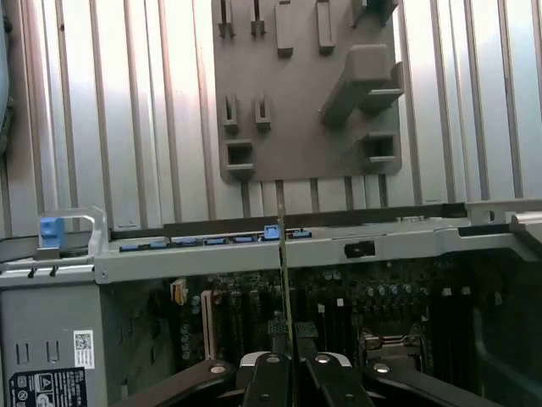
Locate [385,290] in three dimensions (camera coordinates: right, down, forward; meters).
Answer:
(0.127, 0.090, 0.366)

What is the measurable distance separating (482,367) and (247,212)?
304mm

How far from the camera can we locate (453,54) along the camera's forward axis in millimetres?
390

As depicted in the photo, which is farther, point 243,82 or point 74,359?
point 243,82

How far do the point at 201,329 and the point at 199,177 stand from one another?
0.168 m

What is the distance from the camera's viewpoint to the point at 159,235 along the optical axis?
38.0 centimetres

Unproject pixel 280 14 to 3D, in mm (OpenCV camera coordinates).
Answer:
(12, -215, 371)

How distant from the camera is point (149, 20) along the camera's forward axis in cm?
38.9

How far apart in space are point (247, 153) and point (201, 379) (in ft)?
0.933

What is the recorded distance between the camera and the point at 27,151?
385 millimetres

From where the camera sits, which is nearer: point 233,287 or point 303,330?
point 303,330

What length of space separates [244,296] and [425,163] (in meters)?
0.257

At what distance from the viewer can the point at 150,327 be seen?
11.98 inches

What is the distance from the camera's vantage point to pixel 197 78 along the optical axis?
0.387 meters

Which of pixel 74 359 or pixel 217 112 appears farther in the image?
pixel 217 112

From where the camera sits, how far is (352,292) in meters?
0.366

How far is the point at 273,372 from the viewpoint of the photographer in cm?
10.5
